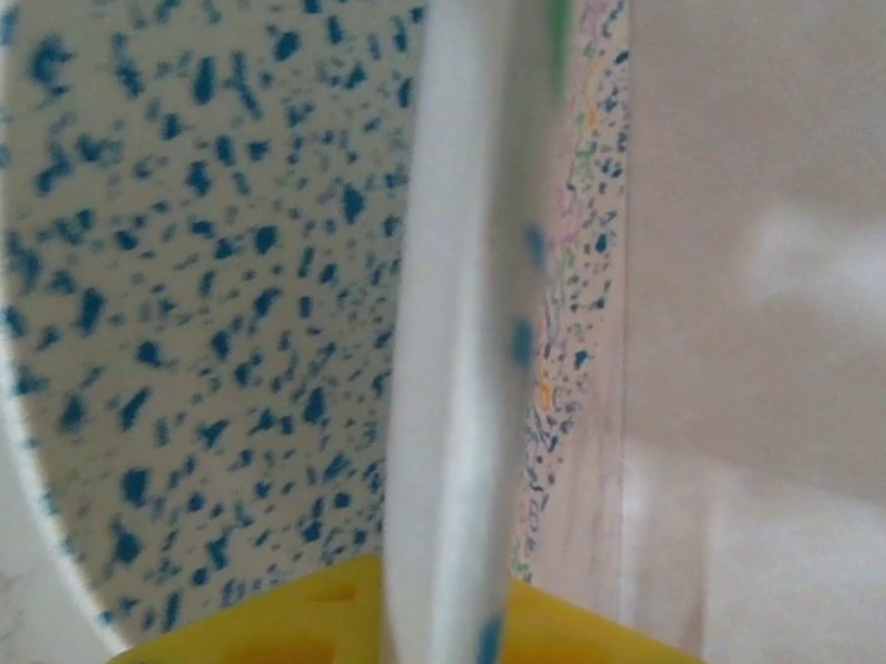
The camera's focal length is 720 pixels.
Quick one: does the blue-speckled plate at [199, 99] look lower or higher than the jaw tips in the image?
higher

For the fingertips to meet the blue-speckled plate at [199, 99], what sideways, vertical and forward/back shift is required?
3.2 cm to the left, 5.6 cm up, 4.3 cm forward

